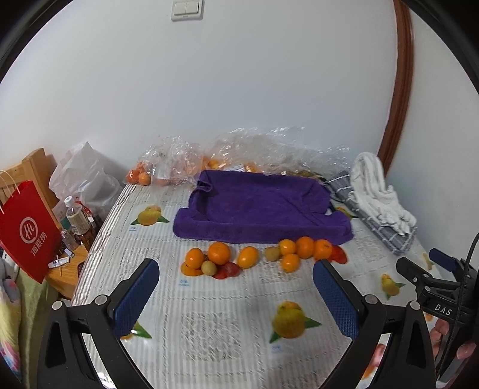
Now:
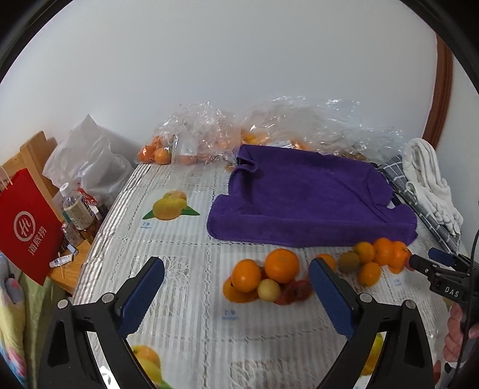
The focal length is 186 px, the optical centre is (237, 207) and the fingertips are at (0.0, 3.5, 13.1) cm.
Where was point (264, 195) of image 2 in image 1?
[215, 208]
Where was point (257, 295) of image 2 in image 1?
[201, 271]
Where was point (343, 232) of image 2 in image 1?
[271, 233]
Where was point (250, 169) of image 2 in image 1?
[206, 189]
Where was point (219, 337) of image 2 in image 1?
[176, 296]
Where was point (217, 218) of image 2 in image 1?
[178, 223]
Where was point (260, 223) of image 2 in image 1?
[206, 226]
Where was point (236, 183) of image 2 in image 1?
[194, 200]
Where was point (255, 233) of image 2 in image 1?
[204, 233]
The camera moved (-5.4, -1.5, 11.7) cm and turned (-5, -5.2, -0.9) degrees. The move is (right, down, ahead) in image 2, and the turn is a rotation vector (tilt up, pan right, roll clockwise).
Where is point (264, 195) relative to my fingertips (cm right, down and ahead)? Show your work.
Same point in image 1: (215, 208)
Lens distortion: small
Without the rotation = (215, 208) rotated by (5, 5.2, 0.9) degrees = (232, 192)
Shift in x = 232 - 264 = -32 px
Pixels from centre = 232 - 237 = -5 px
Depth = (focal length × move right - pixels from centre × move ahead) / shift = (186 × (-5.4) - (-5) × 11.7) / (-32) = (-1004.4 - (-58.5)) / (-32) = -945.9 / (-32) = 29.6 cm
Right of the camera = (x - centre x) × depth / focal length = (264 - 237) × 29.6 / 186 = 4.3 cm
Down from the camera = (y - centre y) × depth / focal length = (195 - 207) × 29.6 / 186 = -1.9 cm
Offset = (right, down, depth) - fingertips = (4.3, -1.9, 29.6) - (0.0, 3.5, 13.1) = (4.3, -5.4, 16.5) cm
If I closed now, would that point be between the fingertips? no
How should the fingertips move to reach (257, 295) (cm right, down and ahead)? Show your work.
Same point in image 1: (201, 271)
Lens distortion: small
Without the rotation = (201, 271) rotated by (5, 5.2, 0.9) degrees = (218, 252)
Shift in y = 252 - 295 = -43 px
Pixels from centre = 252 - 207 = 45 px
Depth = (focal length × move down - pixels from centre × move ahead) / shift = (186 × (-1.5) - 45 × 11.7) / (-43) = (-279 - 526.5) / (-43) = -805.5 / (-43) = 18.7 cm
Right of the camera ≈ 2.2 cm
Down from the camera ≈ 9.7 cm
Offset = (right, down, depth) - fingertips = (2.2, 9.7, 18.7) - (0.0, 3.5, 13.1) = (2.2, 6.2, 5.6) cm
If I closed now, would that point be between the fingertips? no
